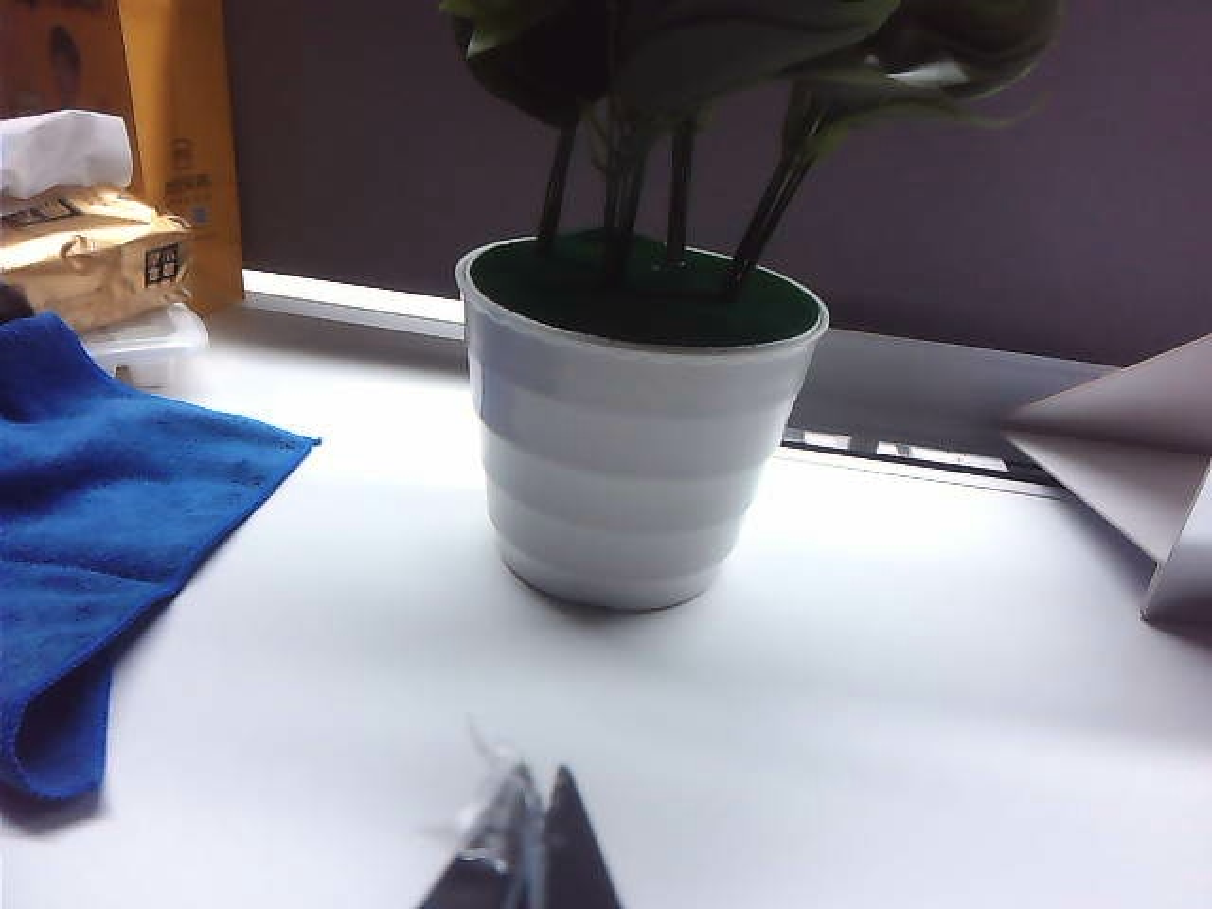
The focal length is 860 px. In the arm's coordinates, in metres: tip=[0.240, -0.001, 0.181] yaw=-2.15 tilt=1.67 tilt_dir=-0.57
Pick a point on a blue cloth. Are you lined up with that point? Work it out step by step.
Blue cloth: pixel (114, 533)
Going straight down, the gripper lands: below the picture
Error right in the picture ≈ -0.210 m
Error up in the picture ≈ 0.269 m
Picture right, in the arm's axes = (cos(yaw), sin(yaw)) = (cos(-2.15), sin(-2.15)) = (-0.547, -0.837)
Picture up, in the arm's axes = (-sin(yaw), cos(yaw)) = (0.837, -0.547)
Move = error right * picture right + error up * picture up = -0.210 * (-0.547, -0.837) + 0.269 * (0.837, -0.547) = (0.340, 0.029) m
Target = tip + move = (0.240, -0.001) + (0.340, 0.029) = (0.580, 0.028) m
Length of the move = sqrt(0.340^2 + 0.029^2) = 0.341 m
Lined up (within 0.02 m)? 0.341 >= 0.02, so no
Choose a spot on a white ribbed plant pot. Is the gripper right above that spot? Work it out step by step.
White ribbed plant pot: pixel (635, 445)
Going straight down, the gripper lands: below the picture
Error right in the picture ≈ 0.017 m
Error up in the picture ≈ 0.236 m
Picture right, in the arm's axes = (cos(yaw), sin(yaw)) = (cos(-2.15), sin(-2.15)) = (-0.547, -0.837)
Picture up, in the arm's axes = (-sin(yaw), cos(yaw)) = (0.837, -0.547)
Move = error right * picture right + error up * picture up = 0.017 * (-0.547, -0.837) + 0.236 * (0.837, -0.547) = (0.188, -0.143) m
Target = tip + move = (0.240, -0.001) + (0.188, -0.143) = (0.428, -0.144) m
Length of the move = sqrt(0.188^2 + (-0.143)^2) = 0.236 m
Lined up (within 0.02 m)? 0.236 >= 0.02, so no
